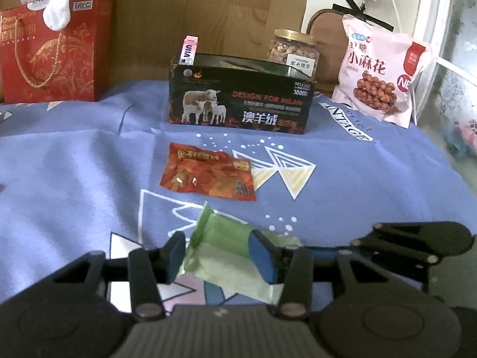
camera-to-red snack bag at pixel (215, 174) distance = 233 mm
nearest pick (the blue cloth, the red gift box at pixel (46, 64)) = the blue cloth
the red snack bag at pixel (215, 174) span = 88 mm
